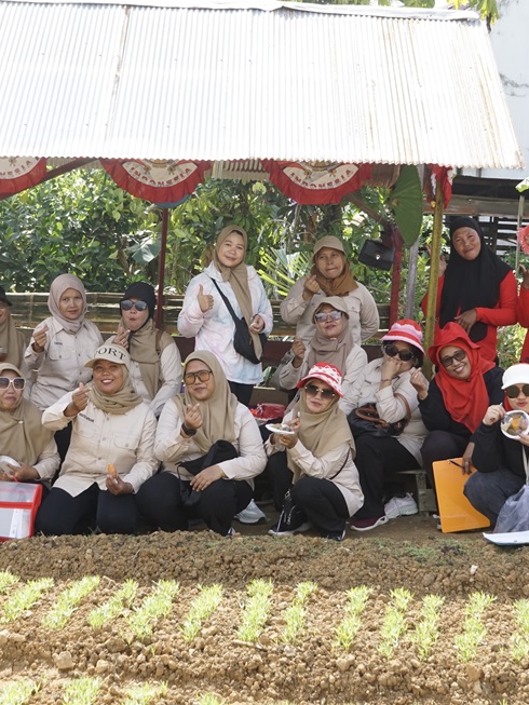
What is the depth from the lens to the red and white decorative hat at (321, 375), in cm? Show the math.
Edges: (297, 384), (342, 394)
Real size across the line of sight ≈ 23.0 cm
Size in the image = √((342 - 297)² + (394 - 384)²) = 46 px
Focal length ≈ 1490 px
Distance from the camera = focal length × real size / size in the image = 1490 × 23.0 / 46 = 745.0 cm
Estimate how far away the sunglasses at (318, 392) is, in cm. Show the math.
Edges: (303, 389), (340, 396)
Real size across the line of sight ≈ 18.3 cm
Size in the image = √((340 - 303)² + (396 - 389)²) = 38 px
Distance from the camera = focal length × real size / size in the image = 1490 × 18.3 / 38 = 717.6 cm
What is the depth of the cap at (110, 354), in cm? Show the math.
Edges: (85, 363), (130, 362)
Real size across the line of sight ≈ 20.9 cm
Size in the image = √((130 - 85)² + (363 - 362)²) = 45 px
Distance from the camera = focal length × real size / size in the image = 1490 × 20.9 / 45 = 692.0 cm
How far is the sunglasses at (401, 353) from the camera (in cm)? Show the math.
Edges: (382, 347), (415, 357)
Real size across the line of sight ≈ 17.8 cm
Size in the image = √((415 - 382)² + (357 - 347)²) = 34 px
Distance from the camera = focal length × real size / size in the image = 1490 × 17.8 / 34 = 780.1 cm
